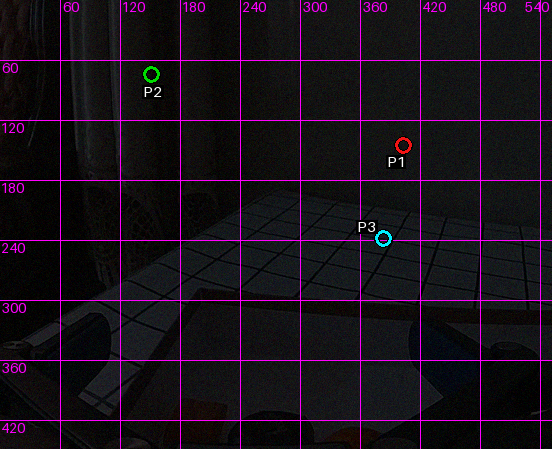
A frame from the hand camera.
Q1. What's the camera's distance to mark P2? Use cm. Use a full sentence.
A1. The camera's distance to mark P2 comes out to 55 cm.

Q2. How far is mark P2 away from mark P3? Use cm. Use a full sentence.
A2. Taking depth into account, mark P2 and mark P3 are 35 cm apart.

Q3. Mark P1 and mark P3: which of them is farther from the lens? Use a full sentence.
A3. Depth comparison of mark P1 and mark P3: the farther is mark P1.

